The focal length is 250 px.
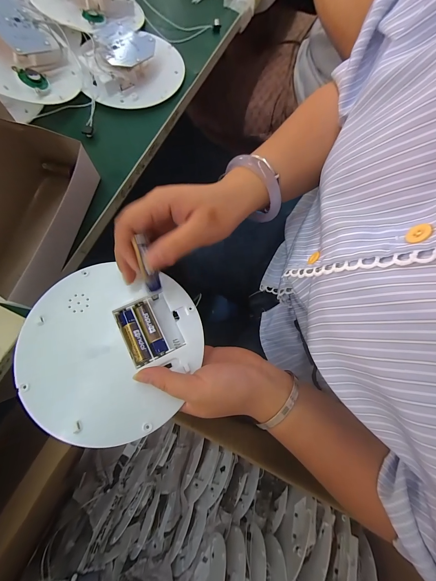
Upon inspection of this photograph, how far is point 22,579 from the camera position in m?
0.38

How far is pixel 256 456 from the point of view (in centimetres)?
35.3

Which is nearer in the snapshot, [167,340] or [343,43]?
[167,340]

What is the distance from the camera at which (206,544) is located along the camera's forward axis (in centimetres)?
44.3

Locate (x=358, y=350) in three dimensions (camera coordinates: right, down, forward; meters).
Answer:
(0.112, 0.048, 0.198)

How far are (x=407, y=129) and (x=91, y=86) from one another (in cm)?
37.5

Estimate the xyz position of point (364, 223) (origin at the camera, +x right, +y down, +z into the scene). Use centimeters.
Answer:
(10.1, -4.6, 17.0)

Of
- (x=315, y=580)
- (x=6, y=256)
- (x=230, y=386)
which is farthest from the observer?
(x=315, y=580)

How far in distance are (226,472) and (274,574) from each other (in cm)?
15.0

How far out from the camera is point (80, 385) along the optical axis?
20.2 cm

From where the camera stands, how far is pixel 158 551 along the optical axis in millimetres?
435

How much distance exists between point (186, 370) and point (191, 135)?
65.7 centimetres

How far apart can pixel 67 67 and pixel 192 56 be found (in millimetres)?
180

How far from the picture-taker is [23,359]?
0.20 metres

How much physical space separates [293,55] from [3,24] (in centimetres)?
57.0

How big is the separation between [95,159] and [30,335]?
23.2cm

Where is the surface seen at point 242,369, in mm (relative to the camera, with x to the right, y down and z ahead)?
(20, 66, 205)

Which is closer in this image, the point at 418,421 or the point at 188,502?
the point at 418,421

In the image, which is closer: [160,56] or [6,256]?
[6,256]

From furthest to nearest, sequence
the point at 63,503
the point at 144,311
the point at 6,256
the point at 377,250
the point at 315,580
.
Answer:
1. the point at 63,503
2. the point at 315,580
3. the point at 6,256
4. the point at 144,311
5. the point at 377,250

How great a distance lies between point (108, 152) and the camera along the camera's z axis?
0.32m

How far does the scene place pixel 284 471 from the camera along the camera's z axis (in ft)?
1.15

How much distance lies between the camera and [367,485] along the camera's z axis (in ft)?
0.69
